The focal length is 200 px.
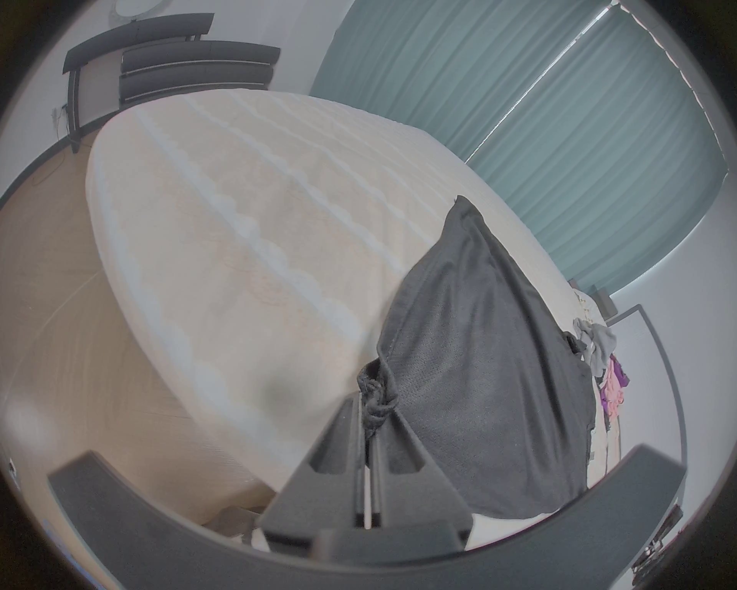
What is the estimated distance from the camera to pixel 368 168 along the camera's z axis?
0.799ft

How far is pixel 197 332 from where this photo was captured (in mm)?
79

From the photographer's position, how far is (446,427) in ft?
0.34

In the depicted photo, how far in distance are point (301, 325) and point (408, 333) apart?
68mm

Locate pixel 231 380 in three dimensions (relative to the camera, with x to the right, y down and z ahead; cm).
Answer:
(-6.5, 4.0, 7.8)

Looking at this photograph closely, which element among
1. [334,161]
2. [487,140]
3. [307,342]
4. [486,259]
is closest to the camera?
[307,342]

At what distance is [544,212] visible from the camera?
111.1 cm

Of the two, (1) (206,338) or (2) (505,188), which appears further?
(2) (505,188)

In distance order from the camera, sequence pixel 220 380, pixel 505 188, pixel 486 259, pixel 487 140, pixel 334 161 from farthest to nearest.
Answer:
pixel 505 188 → pixel 487 140 → pixel 486 259 → pixel 334 161 → pixel 220 380

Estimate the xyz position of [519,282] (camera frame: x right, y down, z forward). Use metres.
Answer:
(0.221, -0.018, 0.246)

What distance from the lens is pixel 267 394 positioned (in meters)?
0.08

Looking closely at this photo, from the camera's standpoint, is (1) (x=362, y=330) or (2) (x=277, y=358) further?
(1) (x=362, y=330)

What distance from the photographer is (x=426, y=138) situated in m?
0.81

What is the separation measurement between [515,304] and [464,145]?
5.065 ft

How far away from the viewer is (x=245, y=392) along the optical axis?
0.257 feet

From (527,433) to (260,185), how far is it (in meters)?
0.33

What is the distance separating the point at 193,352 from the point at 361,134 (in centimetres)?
43.0

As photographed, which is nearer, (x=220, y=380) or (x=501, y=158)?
(x=220, y=380)

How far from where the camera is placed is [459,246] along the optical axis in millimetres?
225

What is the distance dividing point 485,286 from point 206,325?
251 millimetres

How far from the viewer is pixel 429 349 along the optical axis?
12.8 centimetres

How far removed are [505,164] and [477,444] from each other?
1.70 metres

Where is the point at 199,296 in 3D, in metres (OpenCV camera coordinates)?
(-0.089, 0.001, 0.086)
